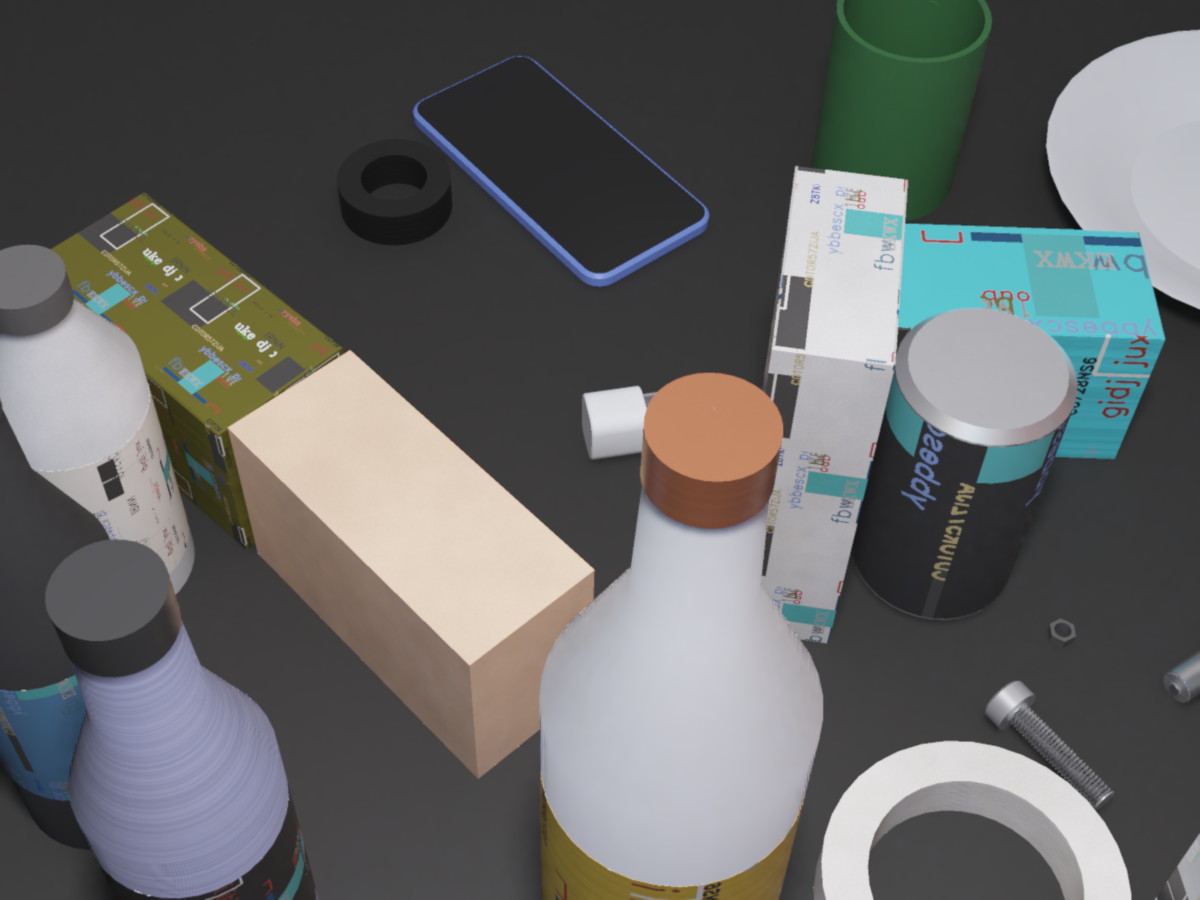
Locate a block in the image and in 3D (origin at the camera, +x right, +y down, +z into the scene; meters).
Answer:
(410, 555), at (-0.068, 0.038, 0.604)

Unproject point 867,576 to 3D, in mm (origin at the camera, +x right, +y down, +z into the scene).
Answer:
(109, 52, 692)

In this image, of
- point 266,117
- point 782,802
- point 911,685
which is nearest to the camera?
point 782,802

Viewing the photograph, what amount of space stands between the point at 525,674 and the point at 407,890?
0.292 ft

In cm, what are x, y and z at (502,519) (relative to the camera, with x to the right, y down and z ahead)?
(-3.5, 2.5, 61.5)

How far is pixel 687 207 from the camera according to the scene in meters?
0.82

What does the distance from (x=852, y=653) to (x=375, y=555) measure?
7.94 inches

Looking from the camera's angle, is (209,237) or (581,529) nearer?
(581,529)

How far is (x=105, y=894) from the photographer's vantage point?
0.61 meters

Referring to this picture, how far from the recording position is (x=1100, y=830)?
0.61m

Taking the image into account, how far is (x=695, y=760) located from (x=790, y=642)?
0.04 m

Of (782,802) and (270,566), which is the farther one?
(270,566)

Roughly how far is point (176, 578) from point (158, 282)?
0.12 m

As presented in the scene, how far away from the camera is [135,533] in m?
0.65

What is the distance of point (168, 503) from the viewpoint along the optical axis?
2.159 ft

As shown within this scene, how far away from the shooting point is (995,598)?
69.0cm

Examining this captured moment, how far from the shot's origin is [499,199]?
83.2 cm

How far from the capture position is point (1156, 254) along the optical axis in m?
0.81
